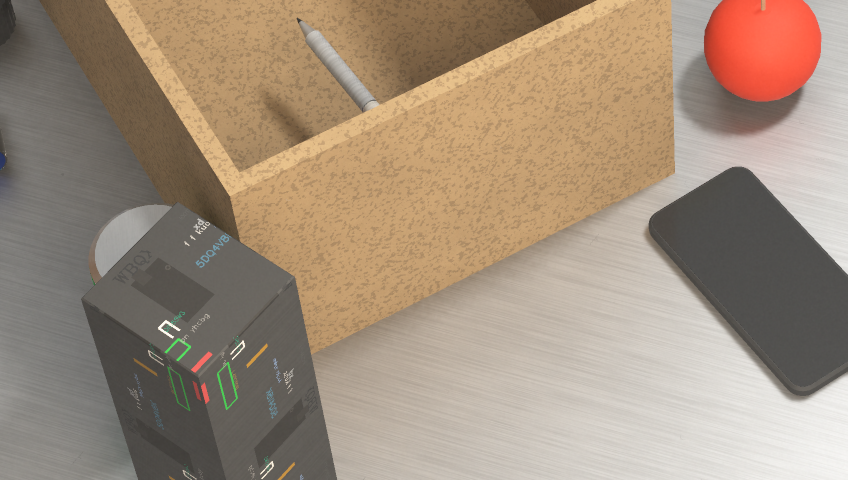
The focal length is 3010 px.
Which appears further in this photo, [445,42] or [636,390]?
[445,42]

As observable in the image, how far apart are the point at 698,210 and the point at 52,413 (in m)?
0.38

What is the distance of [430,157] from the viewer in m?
1.59

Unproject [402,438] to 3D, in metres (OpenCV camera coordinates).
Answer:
(-0.012, 0.108, 1.632)

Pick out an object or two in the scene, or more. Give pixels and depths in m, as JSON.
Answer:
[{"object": "pen", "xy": [338, 68], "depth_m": 1.711}]

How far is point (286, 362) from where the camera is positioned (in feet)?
4.85

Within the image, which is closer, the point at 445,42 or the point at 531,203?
the point at 531,203

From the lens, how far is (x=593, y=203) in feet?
5.57

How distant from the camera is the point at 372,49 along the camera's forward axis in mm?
1783

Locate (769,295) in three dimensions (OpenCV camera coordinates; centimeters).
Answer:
(19.0, 3.1, 165.5)

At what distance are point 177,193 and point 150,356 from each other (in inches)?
9.95

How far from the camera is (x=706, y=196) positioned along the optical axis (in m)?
1.70

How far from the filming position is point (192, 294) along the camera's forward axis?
1439 mm

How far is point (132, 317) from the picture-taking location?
4.705 ft

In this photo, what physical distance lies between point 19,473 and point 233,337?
26.5 centimetres

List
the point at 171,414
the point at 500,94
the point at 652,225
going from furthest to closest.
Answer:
the point at 652,225 > the point at 500,94 > the point at 171,414

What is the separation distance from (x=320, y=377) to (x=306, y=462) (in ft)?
0.36

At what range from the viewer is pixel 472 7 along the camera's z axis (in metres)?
1.79
